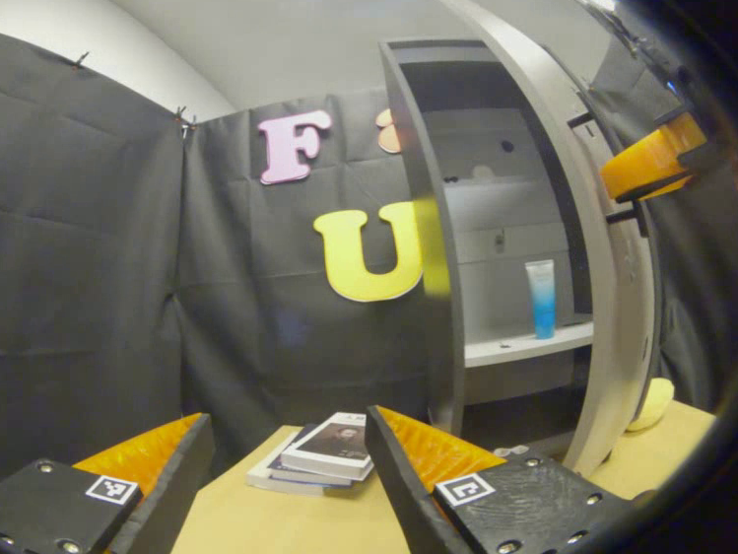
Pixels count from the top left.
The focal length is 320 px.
Where along the depth axis is the surface at (247, 275), counting from the camera? About 941 mm
The surface at (250, 157) — depth? About 1009 mm
At what distance from the camera does the surface at (270, 126) appear? About 1031 mm
Find the distance between the surface at (247, 275) and the surface at (234, 44). About 1988 mm
